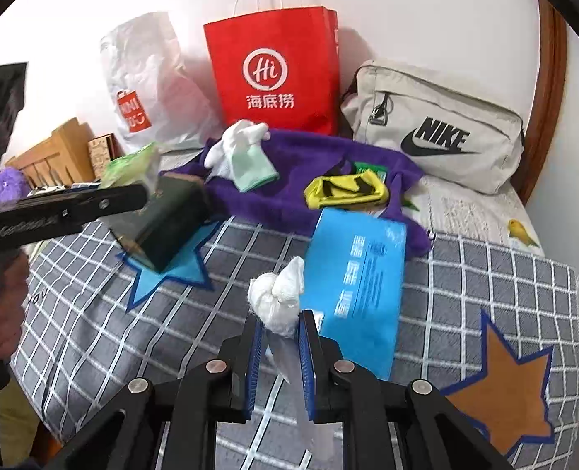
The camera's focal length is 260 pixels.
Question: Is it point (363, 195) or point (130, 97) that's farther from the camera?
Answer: point (130, 97)

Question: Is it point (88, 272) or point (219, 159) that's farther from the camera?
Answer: point (219, 159)

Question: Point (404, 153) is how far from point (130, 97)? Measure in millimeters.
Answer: 528

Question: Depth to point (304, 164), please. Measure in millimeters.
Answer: 422

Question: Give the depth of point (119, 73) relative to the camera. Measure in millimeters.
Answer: 349

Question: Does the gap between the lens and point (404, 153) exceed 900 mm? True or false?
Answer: false

